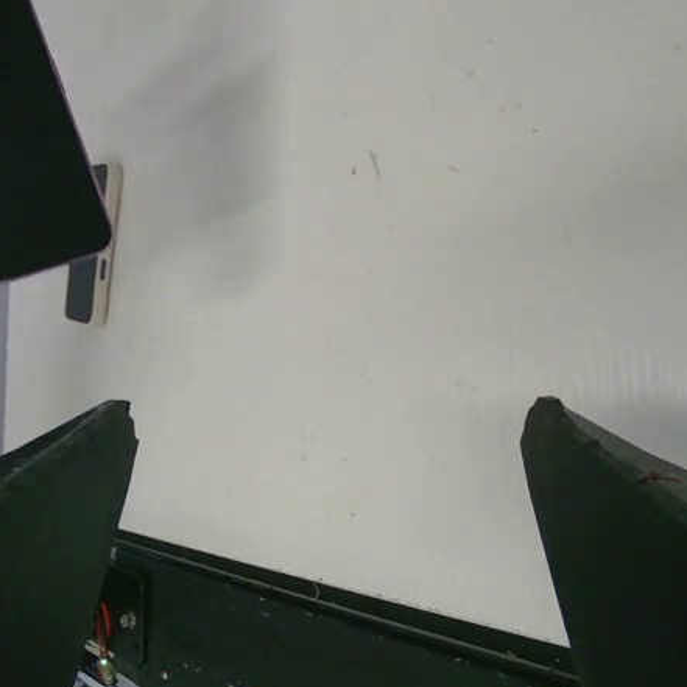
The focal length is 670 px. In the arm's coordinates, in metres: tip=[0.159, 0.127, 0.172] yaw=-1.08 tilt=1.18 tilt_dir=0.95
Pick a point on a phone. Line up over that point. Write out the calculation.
Phone: at (7, 145)
Where the gripper would land: (638, 401)
Error right in the image ≈ -0.238 m
Error up in the image ≈ 0.128 m
Image right, in the arm's axes = (cos(yaw), sin(yaw)) = (cos(-1.08), sin(-1.08)) = (0.471, -0.882)
Image up, in the arm's axes = (-sin(yaw), cos(yaw)) = (0.882, 0.471)
Move = error right × image right + error up × image up = -0.238 × (0.471, -0.882) + 0.128 × (0.882, 0.471) = (0.001, 0.270) m
Target = tip + move = (0.159, 0.127) + (0.001, 0.270) = (0.160, 0.397) m
Length of the move = √(0.001² + 0.270²) = 0.270 m
Lined up to begin with (within 0.02 m)? 0.270 ≥ 0.02, so no
